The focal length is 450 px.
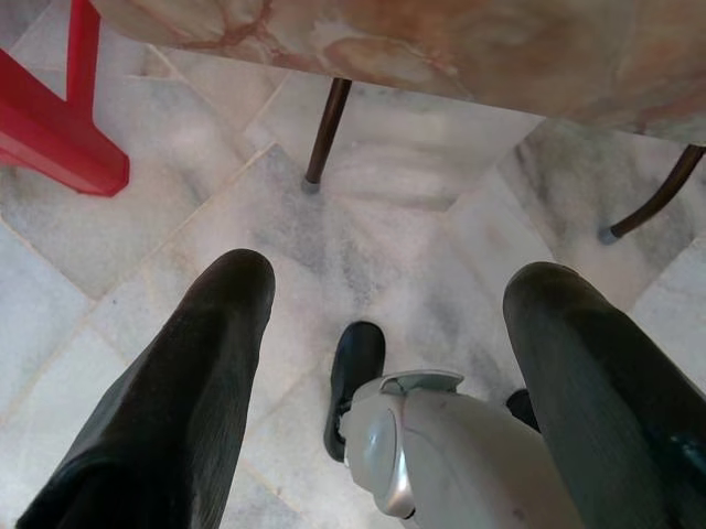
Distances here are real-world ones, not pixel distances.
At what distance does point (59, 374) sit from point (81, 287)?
0.123 metres

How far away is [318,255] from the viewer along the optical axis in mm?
656

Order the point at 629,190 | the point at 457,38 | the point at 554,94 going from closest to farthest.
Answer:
the point at 457,38 < the point at 554,94 < the point at 629,190

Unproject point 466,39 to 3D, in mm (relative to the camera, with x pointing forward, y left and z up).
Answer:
(332, -81, 168)

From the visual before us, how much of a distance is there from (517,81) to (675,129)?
0.594 ft

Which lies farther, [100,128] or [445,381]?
[100,128]

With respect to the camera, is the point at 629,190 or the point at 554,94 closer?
the point at 554,94

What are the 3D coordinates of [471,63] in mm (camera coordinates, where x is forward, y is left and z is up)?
(363, -92, 164)

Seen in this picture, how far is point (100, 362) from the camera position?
61.4cm

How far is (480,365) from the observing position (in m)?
0.676

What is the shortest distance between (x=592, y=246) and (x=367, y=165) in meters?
0.380

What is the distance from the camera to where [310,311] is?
650 millimetres

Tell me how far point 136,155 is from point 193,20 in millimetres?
342

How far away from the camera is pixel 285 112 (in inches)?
25.98

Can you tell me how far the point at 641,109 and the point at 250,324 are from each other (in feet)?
1.464

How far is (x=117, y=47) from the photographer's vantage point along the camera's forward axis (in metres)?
0.640

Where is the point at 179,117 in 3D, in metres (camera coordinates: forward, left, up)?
(0.644, 0.260, 0.213)

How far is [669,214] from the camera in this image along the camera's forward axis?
72.4cm

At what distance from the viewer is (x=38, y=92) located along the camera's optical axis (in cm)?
45.5

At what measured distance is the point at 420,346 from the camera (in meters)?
0.666

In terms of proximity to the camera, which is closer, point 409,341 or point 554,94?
point 554,94

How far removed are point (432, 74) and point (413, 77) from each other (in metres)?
0.018

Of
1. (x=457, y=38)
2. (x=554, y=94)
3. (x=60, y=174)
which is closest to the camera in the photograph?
(x=457, y=38)
